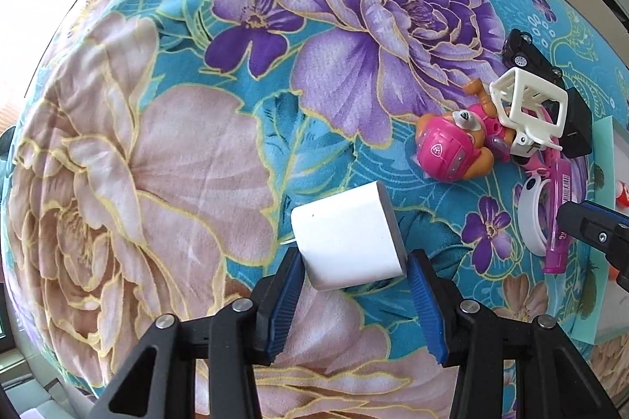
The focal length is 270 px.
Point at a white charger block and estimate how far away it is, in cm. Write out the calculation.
Location: (346, 235)
Edge pixels: (334, 194), (363, 283)
Size in pixels = √((363 - 334)² + (283 - 194)²) = 94 px
Actual size ≈ 4.1 cm
Distance from the camera = focal length × actual size / size in pixels = 270 × 4.1 / 94 = 11.8 cm
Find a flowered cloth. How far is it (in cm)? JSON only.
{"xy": [254, 65], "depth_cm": 14.3}
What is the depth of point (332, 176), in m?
0.14
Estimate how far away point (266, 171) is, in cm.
13.6
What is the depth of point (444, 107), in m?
0.16
